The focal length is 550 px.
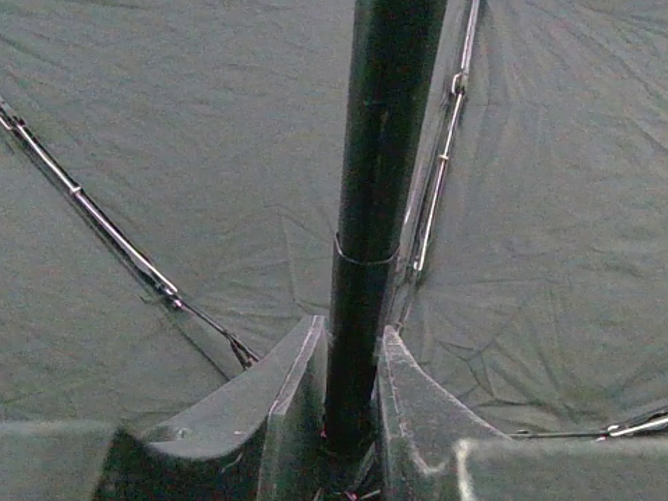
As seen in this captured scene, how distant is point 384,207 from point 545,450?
0.060 m

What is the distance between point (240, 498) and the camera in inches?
2.08

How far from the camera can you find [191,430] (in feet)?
0.251

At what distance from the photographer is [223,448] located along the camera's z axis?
2.59 inches

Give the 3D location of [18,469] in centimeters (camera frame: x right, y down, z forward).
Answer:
(-1.8, 1.3, 3.2)

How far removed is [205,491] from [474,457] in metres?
0.025

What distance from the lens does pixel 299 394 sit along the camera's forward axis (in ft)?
0.322

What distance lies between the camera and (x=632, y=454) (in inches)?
1.20

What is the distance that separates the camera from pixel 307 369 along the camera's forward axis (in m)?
0.111

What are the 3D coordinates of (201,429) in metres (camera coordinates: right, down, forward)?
(-0.019, 0.025, 0.077)

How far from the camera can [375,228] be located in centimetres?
9.0

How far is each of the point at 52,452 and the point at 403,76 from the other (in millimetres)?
60

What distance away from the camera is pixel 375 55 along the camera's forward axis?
72mm

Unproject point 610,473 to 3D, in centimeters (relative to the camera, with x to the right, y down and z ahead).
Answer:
(1.6, 1.3, 3.0)

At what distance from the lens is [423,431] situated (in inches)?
2.97
